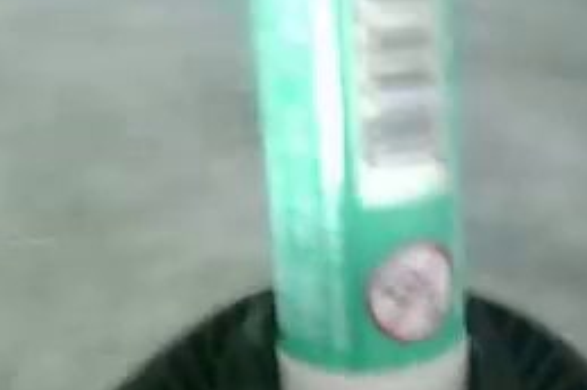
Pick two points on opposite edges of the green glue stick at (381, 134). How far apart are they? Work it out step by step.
Physical size ≈ 2.1 cm
Edge pixels: (263, 136), (456, 134)
Size in the image = √((456 - 263)² + (136 - 134)²) = 193 px
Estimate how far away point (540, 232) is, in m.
0.198
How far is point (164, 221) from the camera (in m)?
0.196
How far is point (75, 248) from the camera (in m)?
0.199
